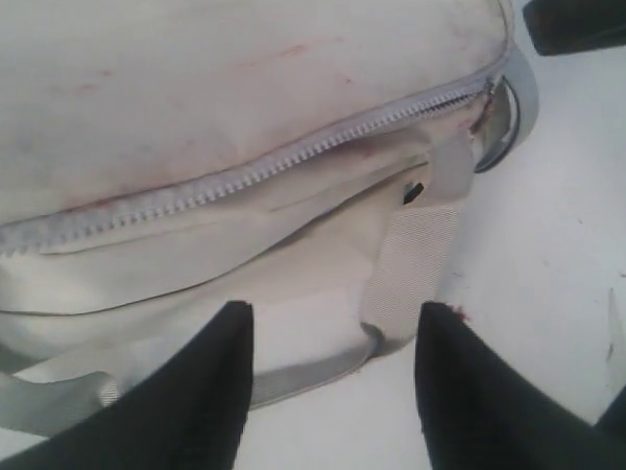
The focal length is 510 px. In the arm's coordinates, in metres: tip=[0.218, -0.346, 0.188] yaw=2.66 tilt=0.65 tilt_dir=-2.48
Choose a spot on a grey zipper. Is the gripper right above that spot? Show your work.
Grey zipper: pixel (35, 234)
Going straight down, the gripper lands at: (237, 320)
Error right in the picture ~ -0.081 m
Error up in the picture ~ 0.029 m
Picture right, in the arm's axes = (cos(yaw), sin(yaw)) = (cos(2.66), sin(2.66)) = (-0.886, 0.463)
Picture up, in the arm's axes = (-sin(yaw), cos(yaw)) = (-0.463, -0.886)
Move = error right * picture right + error up * picture up = -0.081 * (-0.886, 0.463) + 0.029 * (-0.463, -0.886) = (0.058, -0.063) m
New position = tip + move = (0.218, -0.346) + (0.058, -0.063) = (0.276, -0.409) m
Length of the move = sqrt(0.058**2 + (-0.063)**2) = 0.086 m
Lined up (within 0.02 m)? 0.086 >= 0.02, so no
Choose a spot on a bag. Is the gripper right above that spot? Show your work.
Bag: pixel (221, 136)
Going straight down, the gripper lands at: (237, 320)
Error right in the picture ~ -0.023 m
Error up in the picture ~ 0.069 m
Picture right, in the arm's axes = (cos(yaw), sin(yaw)) = (cos(2.66), sin(2.66)) = (-0.886, 0.463)
Picture up, in the arm's axes = (-sin(yaw), cos(yaw)) = (-0.463, -0.886)
Move = error right * picture right + error up * picture up = -0.023 * (-0.886, 0.463) + 0.069 * (-0.463, -0.886) = (-0.012, -0.072) m
New position = tip + move = (0.218, -0.346) + (-0.012, -0.072) = (0.206, -0.418) m
Length of the move = sqrt((-0.012)**2 + (-0.072)**2) = 0.073 m
Lined up (within 0.02 m)? 0.073 >= 0.02, so no
